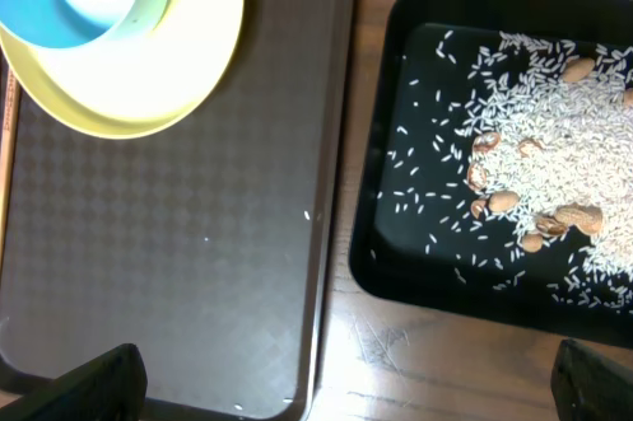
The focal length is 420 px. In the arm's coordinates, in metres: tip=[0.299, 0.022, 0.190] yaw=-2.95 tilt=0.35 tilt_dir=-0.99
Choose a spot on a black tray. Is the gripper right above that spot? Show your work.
Black tray: at (408, 275)
Spot straight below the gripper: (380, 246)
Error right in the image ≈ 0.020 m
Error up in the image ≈ -0.020 m
Image right, in the arm's axes = (cos(yaw), sin(yaw)) = (cos(-2.95), sin(-2.95)) = (-0.982, -0.190)
Image up, in the arm's axes = (-sin(yaw), cos(yaw)) = (0.190, -0.982)
Move = error right × image right + error up × image up = 0.020 × (-0.982, -0.190) + (-0.020) × (0.190, -0.982) = (-0.023, 0.016) m
Target = tip + move = (0.299, 0.022) + (-0.023, 0.016) = (0.276, 0.038) m
Length of the move = √((-0.023)² + 0.016²) = 0.028 m
Lined up (within 0.02 m)? 0.028 ≥ 0.02, so no
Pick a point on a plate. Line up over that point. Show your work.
Plate: at (119, 88)
Spot straight below the gripper: (380, 246)
Error right in the image ≈ -0.193 m
Error up in the image ≈ 0.113 m
Image right, in the arm's axes = (cos(yaw), sin(yaw)) = (cos(-2.95), sin(-2.95)) = (-0.982, -0.190)
Image up, in the arm's axes = (-sin(yaw), cos(yaw)) = (0.190, -0.982)
Move = error right × image right + error up × image up = -0.193 × (-0.982, -0.190) + 0.113 × (0.190, -0.982) = (0.211, -0.074) m
Target = tip + move = (0.299, 0.022) + (0.211, -0.074) = (0.510, -0.052) m
Length of the move = √(0.211² + (-0.074)²) = 0.224 m
Lined up before moving (within 0.02 m)? 0.224 ≥ 0.02, so no
